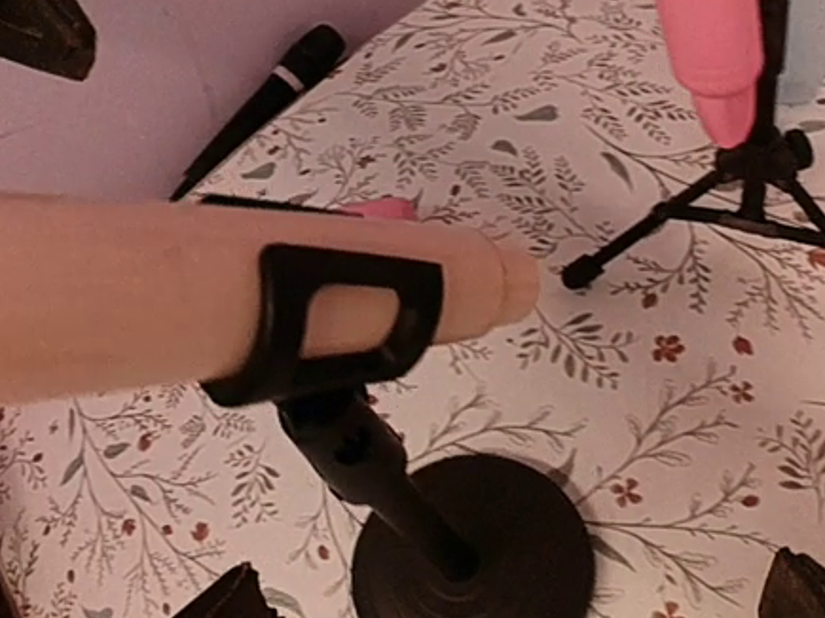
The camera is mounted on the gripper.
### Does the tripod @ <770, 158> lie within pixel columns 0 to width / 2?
No

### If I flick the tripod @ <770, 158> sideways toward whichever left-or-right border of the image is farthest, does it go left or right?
Left

